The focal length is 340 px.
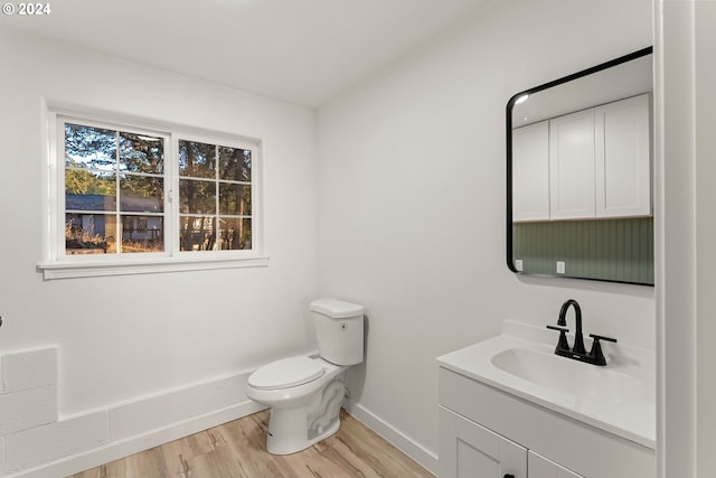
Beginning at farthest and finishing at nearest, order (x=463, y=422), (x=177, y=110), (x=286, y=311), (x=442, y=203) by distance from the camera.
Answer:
(x=286, y=311) > (x=177, y=110) > (x=442, y=203) > (x=463, y=422)

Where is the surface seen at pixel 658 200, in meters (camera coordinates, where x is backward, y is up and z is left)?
(-0.45, 0.05, -0.40)

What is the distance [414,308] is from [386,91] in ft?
4.49

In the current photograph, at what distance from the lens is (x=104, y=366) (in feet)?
6.66

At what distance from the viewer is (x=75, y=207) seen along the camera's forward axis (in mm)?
2055

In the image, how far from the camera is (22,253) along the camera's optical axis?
1.81 meters

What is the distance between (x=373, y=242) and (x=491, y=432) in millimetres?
1379

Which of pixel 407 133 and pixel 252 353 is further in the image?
pixel 252 353

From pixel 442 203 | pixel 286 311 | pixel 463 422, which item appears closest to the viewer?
pixel 463 422

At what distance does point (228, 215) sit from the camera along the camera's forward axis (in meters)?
2.63

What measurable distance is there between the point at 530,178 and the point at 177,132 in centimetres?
222

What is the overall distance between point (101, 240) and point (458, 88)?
7.52ft

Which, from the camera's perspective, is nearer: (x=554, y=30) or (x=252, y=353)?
(x=554, y=30)

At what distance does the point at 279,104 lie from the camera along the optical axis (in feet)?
8.83

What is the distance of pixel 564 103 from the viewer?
4.45ft

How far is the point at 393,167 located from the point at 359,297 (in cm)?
94

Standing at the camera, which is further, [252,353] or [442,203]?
[252,353]

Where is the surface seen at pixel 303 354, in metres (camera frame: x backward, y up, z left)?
(-2.81, -0.95, 0.45)

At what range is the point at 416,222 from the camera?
198cm

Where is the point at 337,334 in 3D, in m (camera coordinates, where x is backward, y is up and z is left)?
(-2.31, -0.64, 0.14)

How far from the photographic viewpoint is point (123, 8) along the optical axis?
5.33 ft

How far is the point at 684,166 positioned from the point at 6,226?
8.51 feet

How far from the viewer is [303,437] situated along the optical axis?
212 cm
